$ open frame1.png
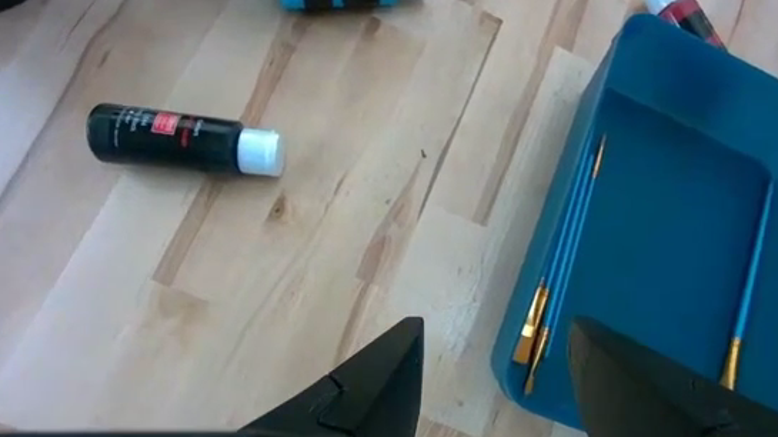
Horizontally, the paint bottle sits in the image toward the left.
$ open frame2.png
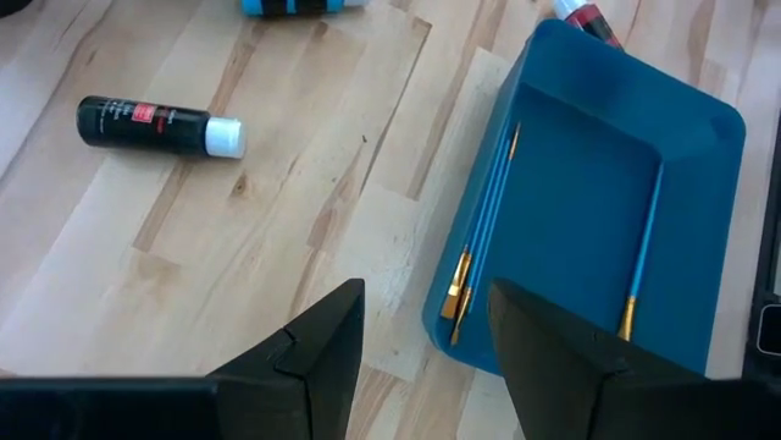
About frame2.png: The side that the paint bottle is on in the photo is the left.
